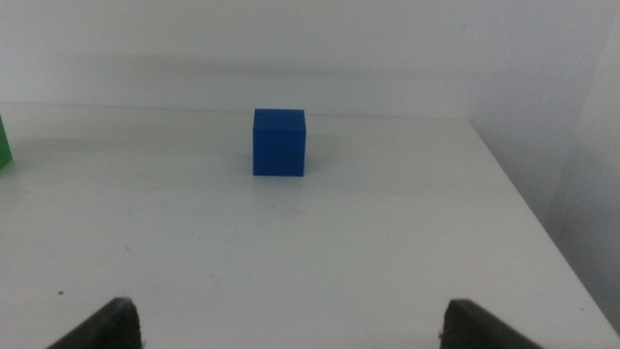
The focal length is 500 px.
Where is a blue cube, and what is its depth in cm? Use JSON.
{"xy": [280, 123], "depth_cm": 47.7}
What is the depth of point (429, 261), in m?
0.384
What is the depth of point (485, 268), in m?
0.376
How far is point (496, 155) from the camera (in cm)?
65.5
